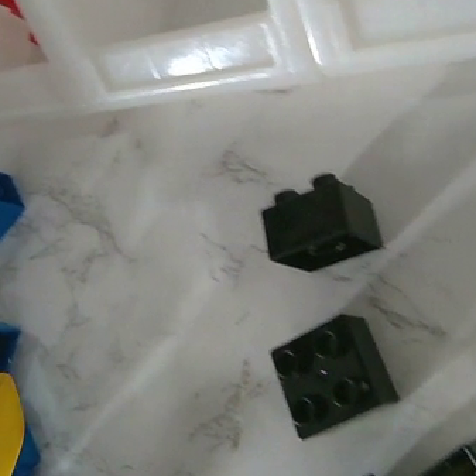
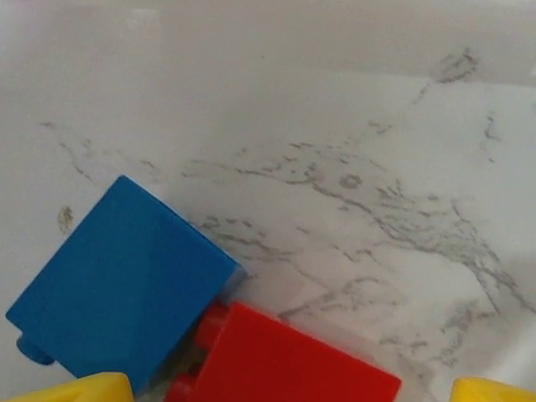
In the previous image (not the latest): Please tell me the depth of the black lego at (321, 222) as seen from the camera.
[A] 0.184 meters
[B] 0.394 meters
[A]
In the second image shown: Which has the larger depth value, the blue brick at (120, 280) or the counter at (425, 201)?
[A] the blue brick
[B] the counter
[B]
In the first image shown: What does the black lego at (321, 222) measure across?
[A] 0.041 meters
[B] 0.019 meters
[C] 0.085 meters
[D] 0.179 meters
[A]
